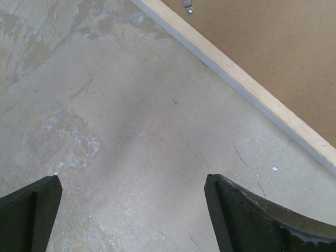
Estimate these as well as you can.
Find: distance between gripper tips and the board at (x=293, y=48). In m, please. No need to be exact.
Answer:
That's about 0.25 m.
